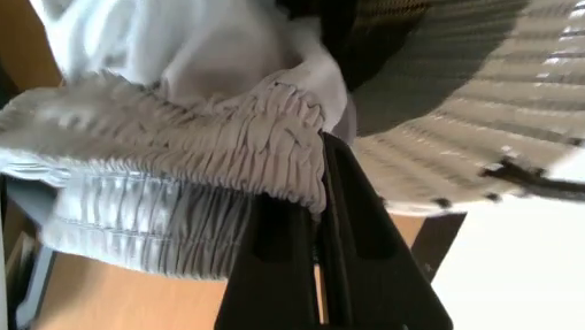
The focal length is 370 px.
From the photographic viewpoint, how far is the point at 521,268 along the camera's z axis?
2.507 ft

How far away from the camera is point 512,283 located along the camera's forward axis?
781mm

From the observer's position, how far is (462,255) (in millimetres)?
864

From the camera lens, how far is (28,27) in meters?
0.470

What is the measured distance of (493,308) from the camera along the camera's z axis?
2.648ft

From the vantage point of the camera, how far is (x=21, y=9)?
459 mm

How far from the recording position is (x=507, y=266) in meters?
0.793
